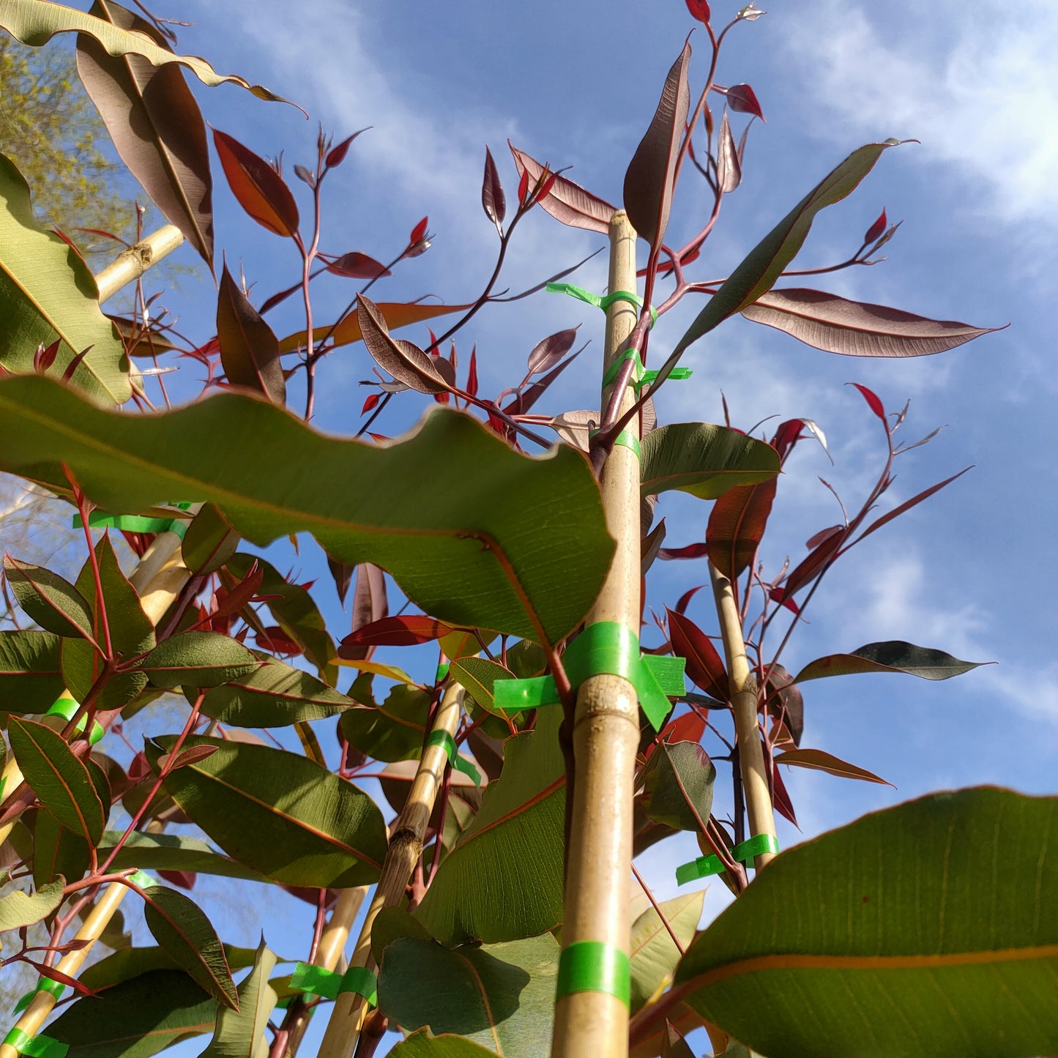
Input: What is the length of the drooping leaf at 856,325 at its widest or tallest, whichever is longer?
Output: Approximately 4.5 inches
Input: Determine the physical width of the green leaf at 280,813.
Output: Approximately 1.9 inches
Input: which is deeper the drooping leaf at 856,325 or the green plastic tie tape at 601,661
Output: The drooping leaf
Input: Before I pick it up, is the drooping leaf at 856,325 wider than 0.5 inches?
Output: Yes
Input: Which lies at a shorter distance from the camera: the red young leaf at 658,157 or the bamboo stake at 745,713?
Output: The red young leaf
